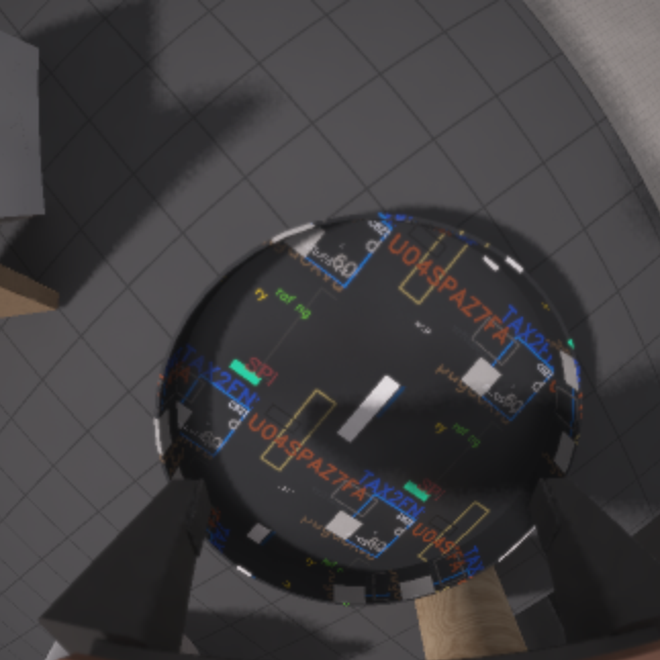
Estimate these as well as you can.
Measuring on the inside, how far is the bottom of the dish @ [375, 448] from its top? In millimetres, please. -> About 18 millimetres.
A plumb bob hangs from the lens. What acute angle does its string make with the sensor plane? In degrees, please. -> About 76 degrees.
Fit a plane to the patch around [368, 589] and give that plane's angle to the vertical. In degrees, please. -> About 2 degrees.
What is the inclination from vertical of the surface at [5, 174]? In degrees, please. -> About 0 degrees.
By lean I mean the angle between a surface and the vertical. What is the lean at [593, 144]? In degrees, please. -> About 90 degrees.
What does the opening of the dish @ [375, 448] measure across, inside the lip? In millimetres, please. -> About 135 millimetres.
